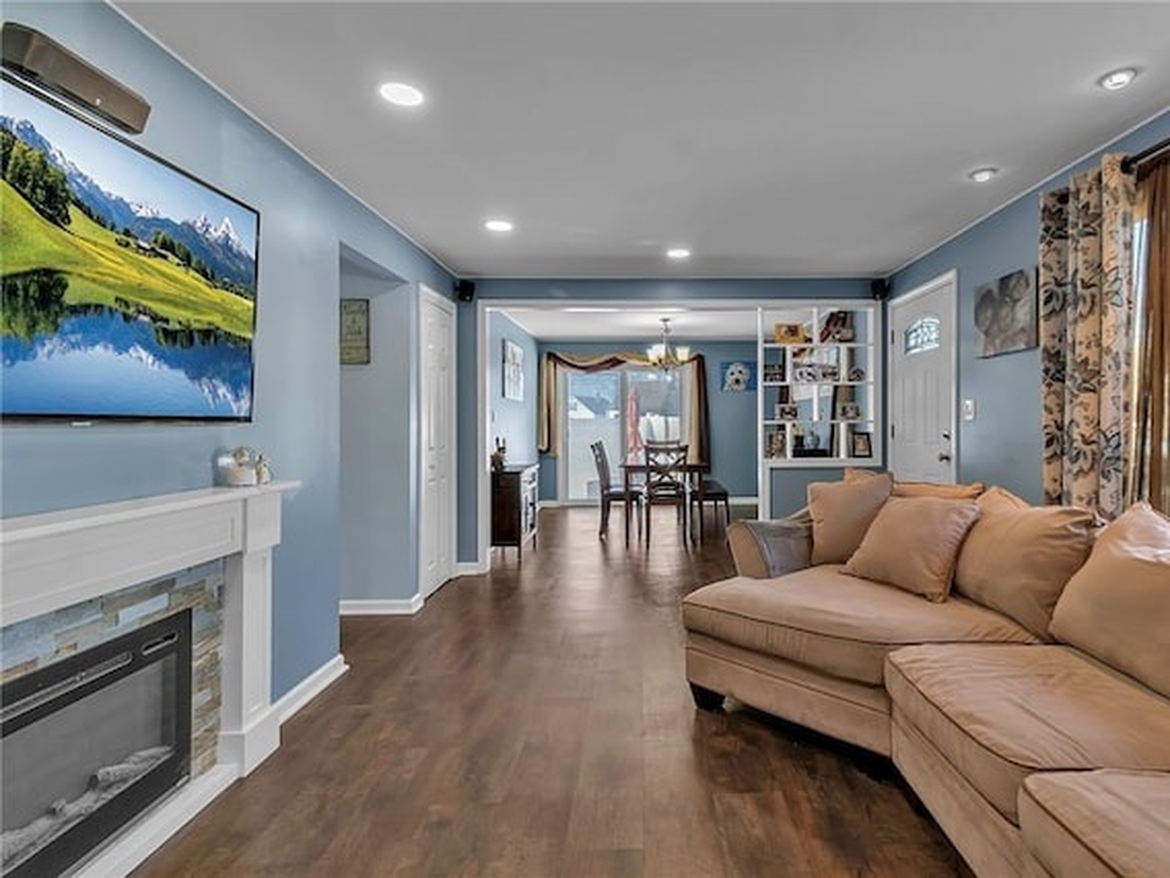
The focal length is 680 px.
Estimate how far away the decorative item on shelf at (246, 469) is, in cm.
228.7
